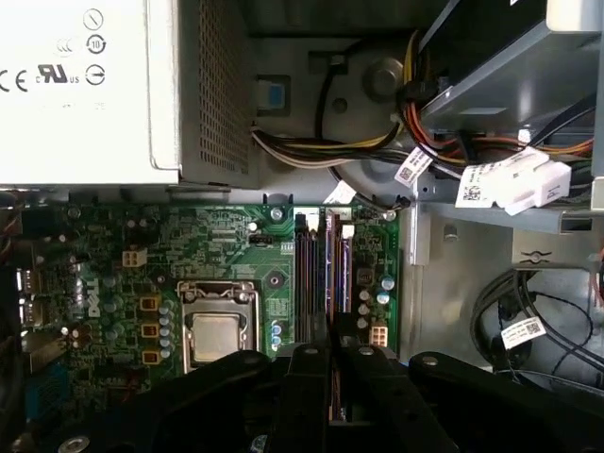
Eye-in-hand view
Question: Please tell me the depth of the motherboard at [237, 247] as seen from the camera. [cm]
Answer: 24.4 centimetres

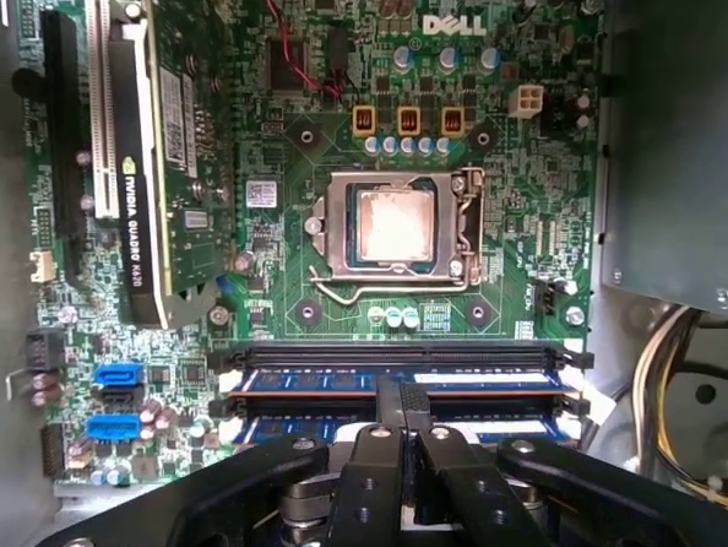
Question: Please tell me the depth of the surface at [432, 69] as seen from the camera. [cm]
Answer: 20.4 centimetres

